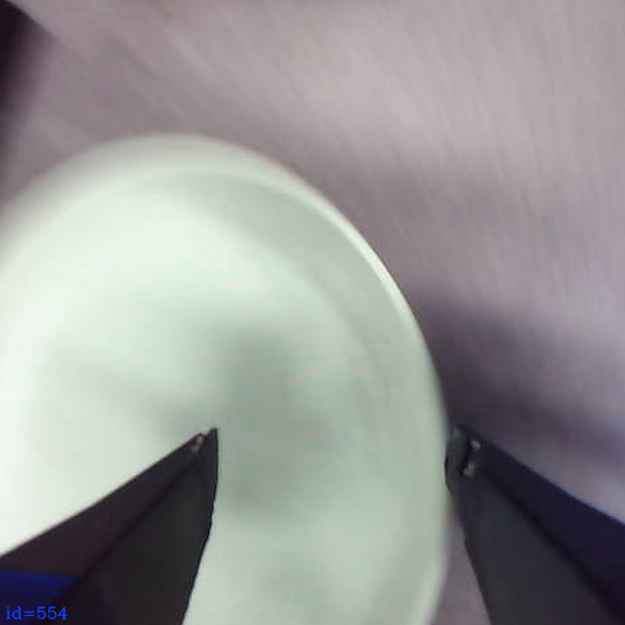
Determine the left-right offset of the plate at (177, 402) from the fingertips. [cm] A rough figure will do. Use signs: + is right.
-6
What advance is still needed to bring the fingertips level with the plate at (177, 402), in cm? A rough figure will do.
8
